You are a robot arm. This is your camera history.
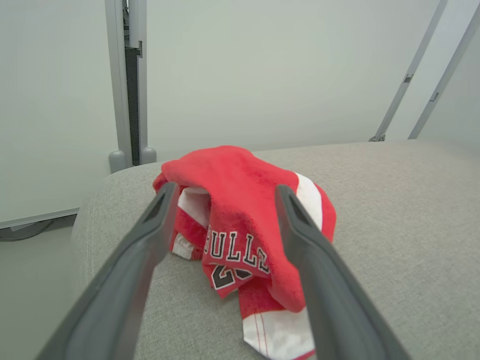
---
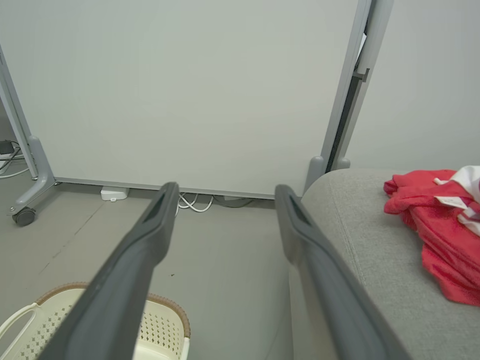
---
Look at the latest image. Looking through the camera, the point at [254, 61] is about 618 mm away.
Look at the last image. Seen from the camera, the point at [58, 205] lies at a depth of 835 mm.
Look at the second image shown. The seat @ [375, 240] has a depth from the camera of 317 mm.
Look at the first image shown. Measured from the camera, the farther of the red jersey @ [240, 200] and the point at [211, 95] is the point at [211, 95].
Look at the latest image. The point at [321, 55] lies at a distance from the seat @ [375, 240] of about 480 mm.
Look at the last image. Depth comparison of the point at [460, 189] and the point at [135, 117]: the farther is the point at [135, 117].
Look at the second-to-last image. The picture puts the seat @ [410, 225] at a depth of 325 mm.
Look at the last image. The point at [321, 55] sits 605 mm from the camera.
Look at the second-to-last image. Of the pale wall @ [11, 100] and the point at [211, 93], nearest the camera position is the pale wall @ [11, 100].
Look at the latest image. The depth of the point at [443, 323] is 220 mm.
